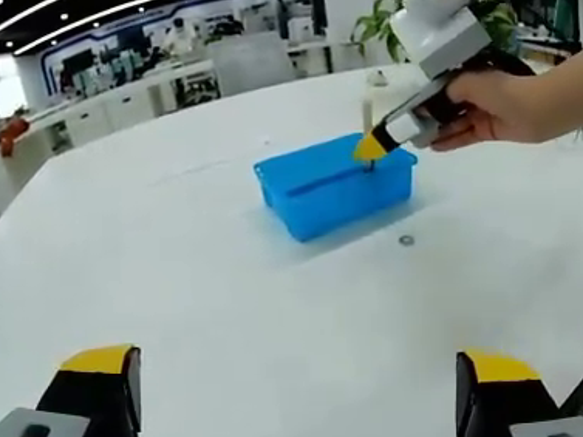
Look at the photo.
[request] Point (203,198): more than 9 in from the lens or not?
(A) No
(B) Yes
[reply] B
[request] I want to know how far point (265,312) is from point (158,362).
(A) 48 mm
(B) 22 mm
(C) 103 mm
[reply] C
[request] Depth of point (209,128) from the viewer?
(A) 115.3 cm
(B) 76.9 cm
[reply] B
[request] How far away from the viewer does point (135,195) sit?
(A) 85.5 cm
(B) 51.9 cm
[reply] B
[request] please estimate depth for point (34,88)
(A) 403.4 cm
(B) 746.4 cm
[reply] A
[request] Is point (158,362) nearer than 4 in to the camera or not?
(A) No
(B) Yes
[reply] A
